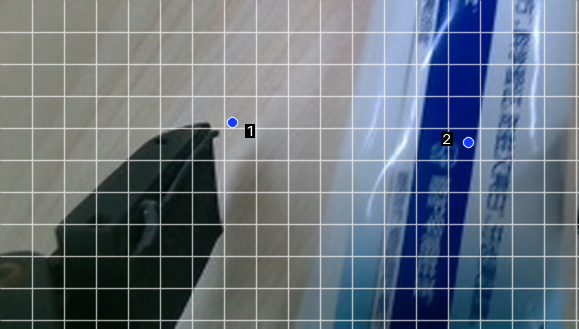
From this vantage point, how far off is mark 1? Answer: The distance from the camera to mark 1 is 4.9 in.
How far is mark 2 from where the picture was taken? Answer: The estimated depth of mark 2 from the camera is 3.8 in.
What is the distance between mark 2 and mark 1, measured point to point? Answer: Between mark 2 and mark 1, the distance is 2.2 in.
